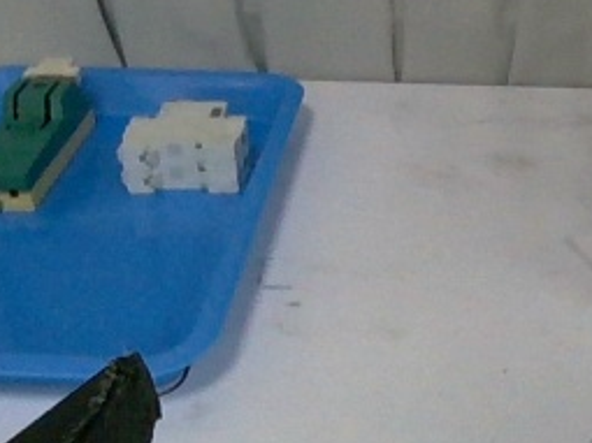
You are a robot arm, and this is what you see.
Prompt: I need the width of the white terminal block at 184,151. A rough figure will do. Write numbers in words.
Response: three inches

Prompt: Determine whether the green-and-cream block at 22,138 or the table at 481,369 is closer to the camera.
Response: the table

